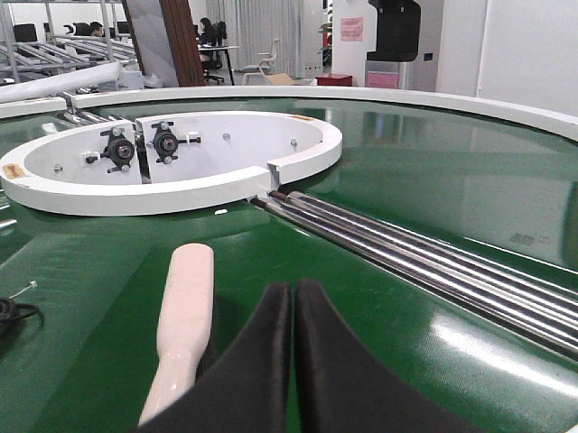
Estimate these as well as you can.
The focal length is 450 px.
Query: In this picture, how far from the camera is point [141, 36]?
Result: ~221.9 cm
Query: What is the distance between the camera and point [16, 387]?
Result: ~33.6 cm
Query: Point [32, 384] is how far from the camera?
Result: ~33.8 cm
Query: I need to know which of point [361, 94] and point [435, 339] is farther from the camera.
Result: Point [361, 94]
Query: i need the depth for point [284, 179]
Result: ~71.5 cm
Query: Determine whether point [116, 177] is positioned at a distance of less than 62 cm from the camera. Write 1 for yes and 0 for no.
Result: 0
